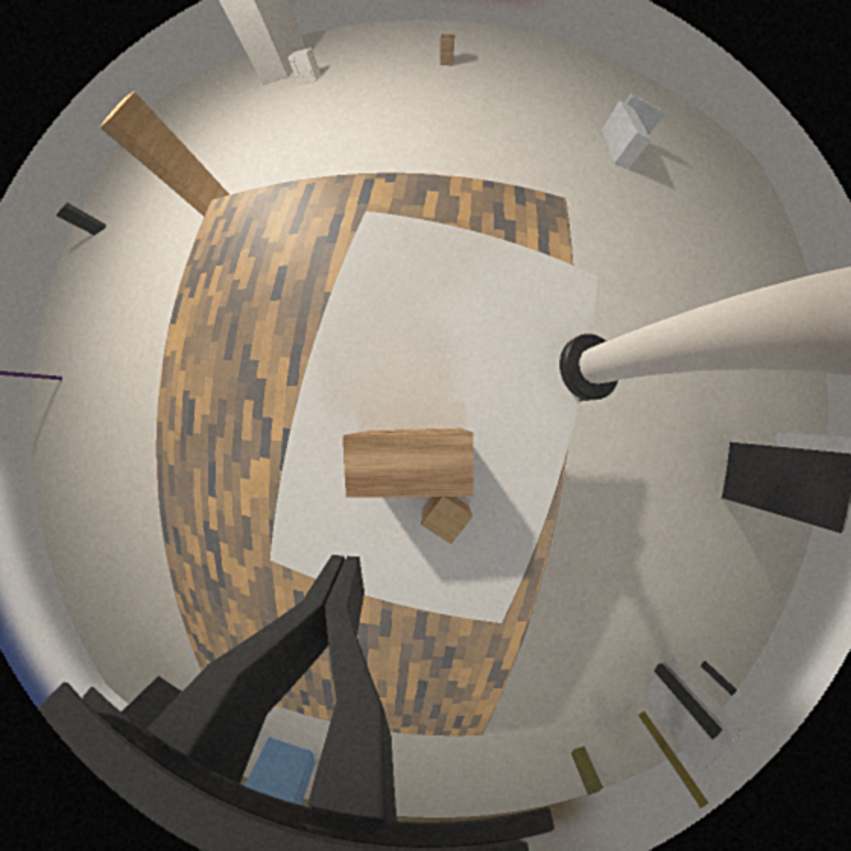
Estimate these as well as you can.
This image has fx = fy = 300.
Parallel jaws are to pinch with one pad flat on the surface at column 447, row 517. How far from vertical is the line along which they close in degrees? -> Roughly 0 degrees
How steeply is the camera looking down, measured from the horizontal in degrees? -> Roughly 88 degrees
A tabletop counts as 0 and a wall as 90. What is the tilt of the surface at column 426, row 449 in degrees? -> Roughly 0 degrees
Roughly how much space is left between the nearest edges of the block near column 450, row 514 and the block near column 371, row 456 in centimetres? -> Roughly 1.6cm
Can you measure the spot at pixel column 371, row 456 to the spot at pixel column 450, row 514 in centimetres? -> Roughly 12.3cm
